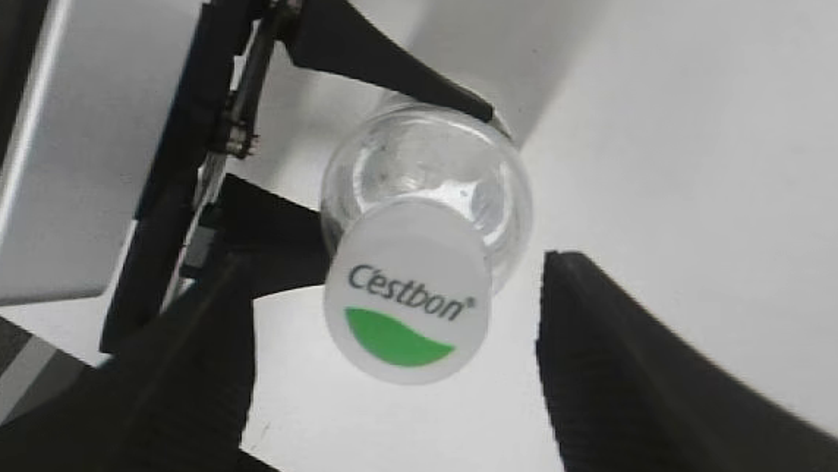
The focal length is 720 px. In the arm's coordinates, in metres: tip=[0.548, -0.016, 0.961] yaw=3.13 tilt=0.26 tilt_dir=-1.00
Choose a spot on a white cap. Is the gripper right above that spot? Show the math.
White cap: at (406, 295)
Spot straight below the gripper: (410, 268)
Offset right in the image ≈ -0.001 m
Offset up in the image ≈ -0.006 m
Image right, in the arm's axes = (cos(yaw), sin(yaw)) = (cos(3.13), sin(3.13)) = (-1.000, 0.012)
Image up, in the arm's axes = (-sin(yaw), cos(yaw)) = (-0.012, -1.000)
Move = offset right × image right + offset up × image up = -0.001 × (-1.000, 0.012) + (-0.006) × (-0.012, -1.000) = (0.001, 0.006) m
Target = tip + move = (0.548, -0.016) + (0.001, 0.006) = (0.549, -0.010) m
Distance to move = √(0.001² + 0.006²) = 0.006 m
Lined up (within 0.02 m)? 0.006 < 0.02, so yes
